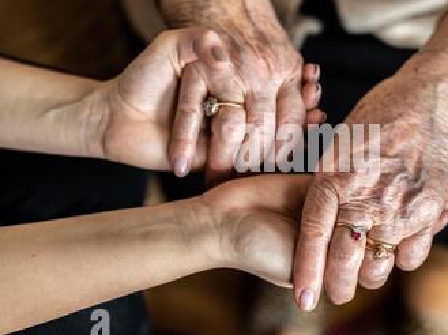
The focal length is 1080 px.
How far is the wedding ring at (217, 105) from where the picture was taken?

The wedding ring at (217, 105) appears at a camera distance of 61 cm.

